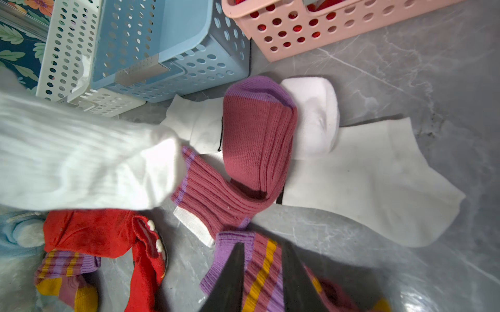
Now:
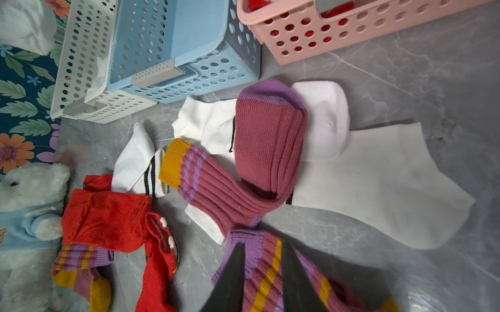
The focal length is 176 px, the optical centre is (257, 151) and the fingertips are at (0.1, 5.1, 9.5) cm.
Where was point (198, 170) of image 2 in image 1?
[186, 171]
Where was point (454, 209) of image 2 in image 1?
[445, 206]
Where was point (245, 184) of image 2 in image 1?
[235, 184]
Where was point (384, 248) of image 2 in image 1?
[375, 247]
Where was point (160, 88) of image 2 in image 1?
[147, 86]
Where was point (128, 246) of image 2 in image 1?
[114, 251]
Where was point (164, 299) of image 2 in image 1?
[152, 306]
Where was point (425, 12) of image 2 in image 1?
[413, 6]
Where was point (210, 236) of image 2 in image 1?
[199, 239]
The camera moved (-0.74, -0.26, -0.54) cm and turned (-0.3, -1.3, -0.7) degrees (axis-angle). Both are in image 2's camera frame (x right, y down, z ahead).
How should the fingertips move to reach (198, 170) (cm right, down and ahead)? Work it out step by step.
In image 1: (186, 171)
Lens distortion: small
With the camera's turn undone = (186, 171) rotated by (0.3, 1.3, 0.7) degrees = (190, 169)
Shift in x = 190 - 198 = -8 px, too small to triangulate
Depth by eye ≈ 23.5 cm
Right of the camera ≈ -7.9 cm
Down from the camera ≈ 2.3 cm
From the fingertips = (right, down, depth) - fingertips = (-7.9, 2.3, 23.5) - (0.1, 5.1, 9.5) = (-8.0, -2.8, 14.0) cm
Would the fingertips close on that exact spot? no
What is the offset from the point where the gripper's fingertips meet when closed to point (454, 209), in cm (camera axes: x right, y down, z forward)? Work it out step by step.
In image 1: (445, 206)
Lens distortion: small
With the camera's turn undone = (445, 206) rotated by (0.3, 1.3, 0.7) degrees = (453, 209)
Shift in x = 453 - 454 = -1 px, too small to triangulate
Depth by eye ≈ 13.1 cm
Right of the camera ≈ 14.8 cm
Down from the camera ≈ 4.1 cm
From the fingertips = (right, down, depth) - fingertips = (14.8, 4.1, 13.1) - (0.1, 5.1, 9.5) = (14.7, -1.0, 3.6) cm
Would the fingertips close on that exact spot? no
